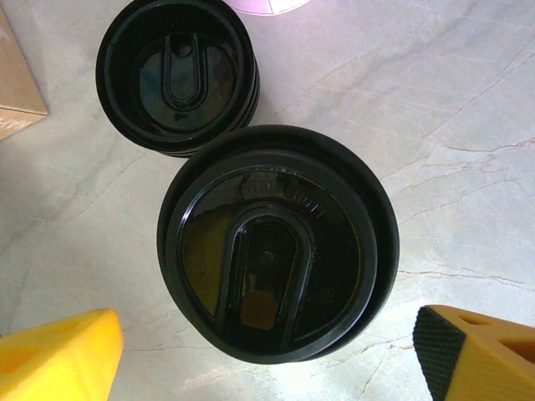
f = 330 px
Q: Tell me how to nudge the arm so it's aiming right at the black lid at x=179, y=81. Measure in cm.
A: 5.2 to the left / 5.1 up
